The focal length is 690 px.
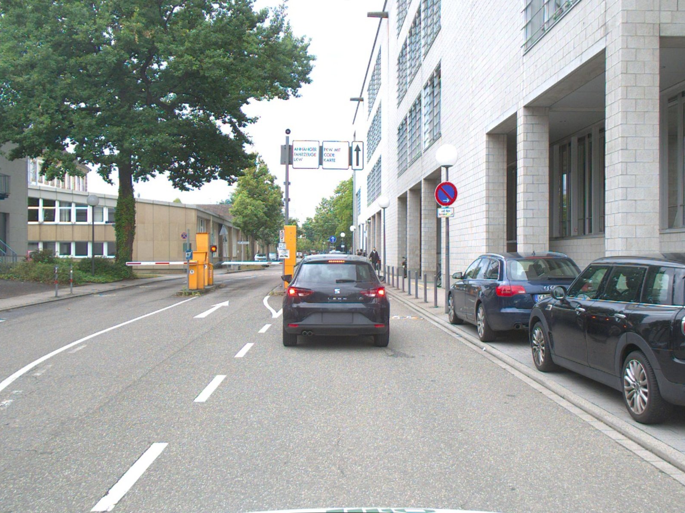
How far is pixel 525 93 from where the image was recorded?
55.1 feet

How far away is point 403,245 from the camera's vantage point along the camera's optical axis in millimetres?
43939

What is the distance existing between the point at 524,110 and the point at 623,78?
5.56 metres

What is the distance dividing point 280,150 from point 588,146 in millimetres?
11465

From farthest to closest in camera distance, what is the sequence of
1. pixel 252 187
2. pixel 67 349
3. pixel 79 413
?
pixel 252 187, pixel 67 349, pixel 79 413

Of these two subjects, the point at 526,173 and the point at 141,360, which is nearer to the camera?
the point at 141,360

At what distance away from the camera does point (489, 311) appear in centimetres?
1127

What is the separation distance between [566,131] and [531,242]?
4.97 m

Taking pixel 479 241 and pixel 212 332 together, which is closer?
pixel 212 332

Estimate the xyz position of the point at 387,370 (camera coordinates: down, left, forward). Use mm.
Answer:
(1433, -593, 9168)

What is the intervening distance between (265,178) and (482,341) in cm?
5847

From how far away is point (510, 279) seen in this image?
1116 centimetres

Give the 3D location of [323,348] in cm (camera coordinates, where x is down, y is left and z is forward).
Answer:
(140, 30, 1104)

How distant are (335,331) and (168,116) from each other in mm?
30896

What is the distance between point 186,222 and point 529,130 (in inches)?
1589

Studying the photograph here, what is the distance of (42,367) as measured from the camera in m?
9.31

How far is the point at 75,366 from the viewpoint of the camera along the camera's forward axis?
9342 millimetres

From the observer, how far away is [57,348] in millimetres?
11161

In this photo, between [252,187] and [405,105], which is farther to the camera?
[252,187]

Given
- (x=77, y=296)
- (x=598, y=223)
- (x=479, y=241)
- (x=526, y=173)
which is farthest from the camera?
(x=77, y=296)

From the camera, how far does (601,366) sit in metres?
7.20

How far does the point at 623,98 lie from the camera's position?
37.5ft

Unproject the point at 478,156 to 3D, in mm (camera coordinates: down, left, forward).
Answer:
(-2998, -4274, 21619)
